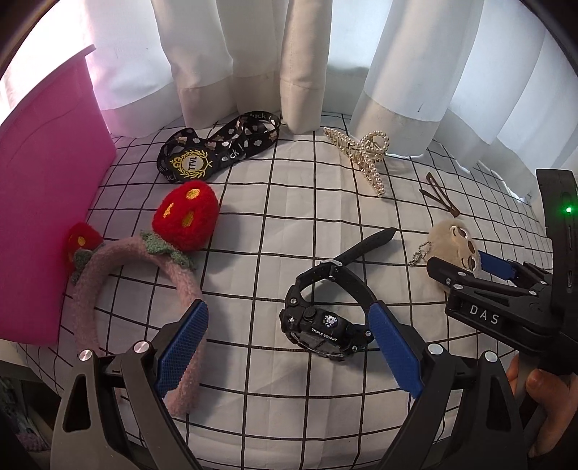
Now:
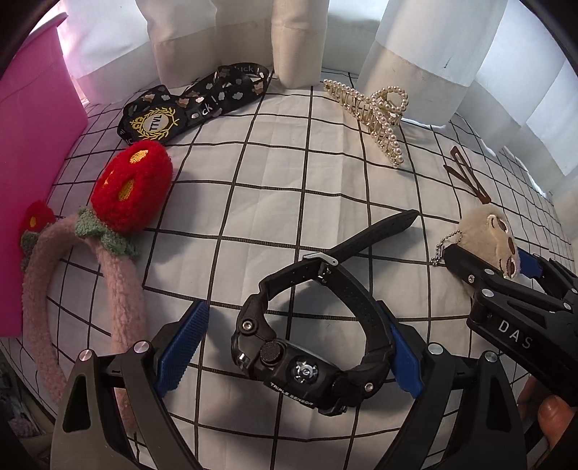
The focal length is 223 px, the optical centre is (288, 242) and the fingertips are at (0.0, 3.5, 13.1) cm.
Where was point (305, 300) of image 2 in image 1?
[321, 293]
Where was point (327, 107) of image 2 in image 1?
[327, 150]
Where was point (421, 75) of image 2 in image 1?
[399, 120]
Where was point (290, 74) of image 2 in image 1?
[297, 123]
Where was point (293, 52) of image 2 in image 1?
[300, 105]
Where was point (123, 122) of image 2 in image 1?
[160, 160]
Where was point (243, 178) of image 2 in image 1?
[271, 211]
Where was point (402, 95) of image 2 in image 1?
[384, 138]
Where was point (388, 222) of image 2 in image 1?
[375, 236]
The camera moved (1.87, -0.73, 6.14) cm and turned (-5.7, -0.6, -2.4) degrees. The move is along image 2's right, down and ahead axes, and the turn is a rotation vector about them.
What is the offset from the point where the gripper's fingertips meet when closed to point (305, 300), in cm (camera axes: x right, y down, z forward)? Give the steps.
Same point in image 1: (321, 293)
Lens distortion: small
Without the rotation = (321, 293) rotated by (5.7, 0.6, 2.4) degrees = (321, 272)
Shift in y = 272 - 300 = -28 px
Pixels from centre = 272 - 242 = 30 px
Depth = (focal length * move down - pixels from centre * move ahead) / shift = (223 * (-0.73) - 30 * 6.14) / (-28) = (-162.79 - 184.2) / (-28) = -346.99 / (-28) = 12.4 cm
Right of the camera: about 0.9 cm
Down from the camera: about 3.4 cm
From the fingertips = (right, down, depth) - fingertips = (0.9, 3.4, 12.4) - (0.0, 3.5, 13.1) = (0.9, -0.1, -0.7) cm
If I closed now, would that point be between the fingertips? yes
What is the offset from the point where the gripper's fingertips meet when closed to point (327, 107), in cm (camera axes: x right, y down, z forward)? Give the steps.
Same point in image 1: (327, 150)
Lens distortion: too large to triangulate
Depth: about 18.1 cm
Right of the camera: about 3.6 cm
Down from the camera: about -12.8 cm
From the fingertips = (right, down, depth) - fingertips = (3.6, -12.8, 18.1) - (0.0, 3.5, 13.1) = (3.6, -16.3, 5.0) cm
If I closed now, would that point be between the fingertips? no
